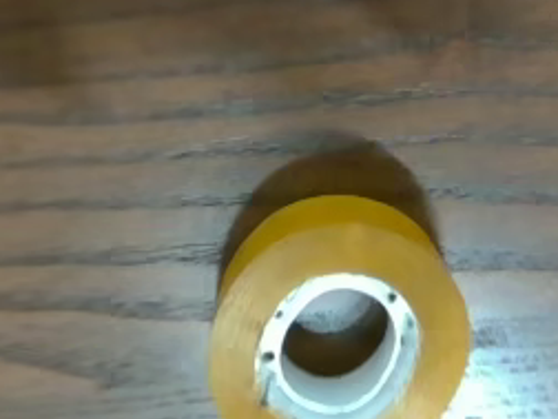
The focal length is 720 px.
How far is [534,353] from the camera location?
16.7cm

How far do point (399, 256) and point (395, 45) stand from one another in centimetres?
4.2

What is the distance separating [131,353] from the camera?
169 mm

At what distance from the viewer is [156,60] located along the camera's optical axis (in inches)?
5.78

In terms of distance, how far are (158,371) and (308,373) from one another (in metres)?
0.035

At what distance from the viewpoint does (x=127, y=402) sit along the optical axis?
173mm

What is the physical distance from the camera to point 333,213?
145mm

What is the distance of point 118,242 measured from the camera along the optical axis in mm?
160

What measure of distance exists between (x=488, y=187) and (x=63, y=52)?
0.094 m

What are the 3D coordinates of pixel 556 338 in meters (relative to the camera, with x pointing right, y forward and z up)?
(0.063, 0.165, -0.029)

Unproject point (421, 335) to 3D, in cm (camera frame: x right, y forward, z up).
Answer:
(2.8, 14.4, -2.5)

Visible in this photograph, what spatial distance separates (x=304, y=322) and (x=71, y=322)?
54 mm

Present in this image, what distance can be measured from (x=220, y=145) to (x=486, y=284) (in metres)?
0.066

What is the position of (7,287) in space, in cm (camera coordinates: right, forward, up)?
(-6.2, 16.4, -1.8)

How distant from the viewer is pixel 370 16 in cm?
14.4

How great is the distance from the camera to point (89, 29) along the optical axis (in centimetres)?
14.5

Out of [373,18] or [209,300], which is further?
[209,300]

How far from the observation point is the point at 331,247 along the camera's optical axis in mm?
139
